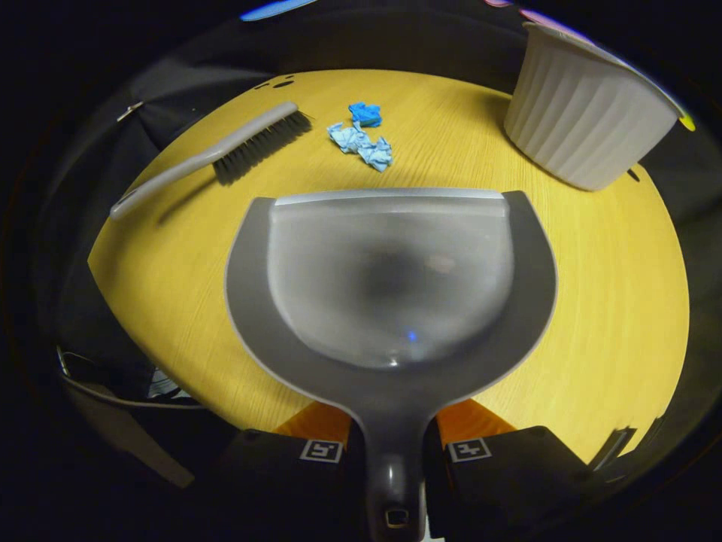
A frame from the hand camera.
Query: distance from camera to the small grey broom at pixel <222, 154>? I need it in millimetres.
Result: 197 millimetres from the camera.
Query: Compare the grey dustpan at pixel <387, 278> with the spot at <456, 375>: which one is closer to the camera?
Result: The spot at <456, 375> is closer to the camera.
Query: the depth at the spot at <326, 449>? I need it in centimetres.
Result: Looks like 6.3 centimetres.
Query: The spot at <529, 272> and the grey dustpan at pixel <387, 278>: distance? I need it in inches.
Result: Looks like 3.8 inches.
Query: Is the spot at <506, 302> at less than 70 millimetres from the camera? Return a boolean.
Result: false
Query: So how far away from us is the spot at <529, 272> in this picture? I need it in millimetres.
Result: 127 millimetres, roughly.
